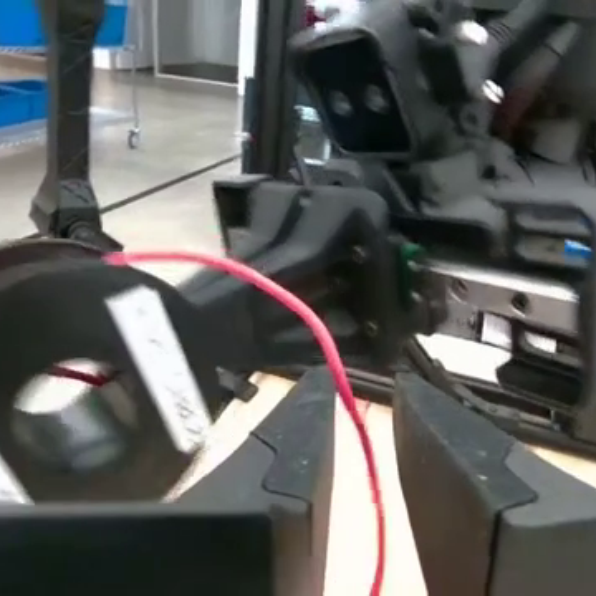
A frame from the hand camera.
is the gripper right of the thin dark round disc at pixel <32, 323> yes
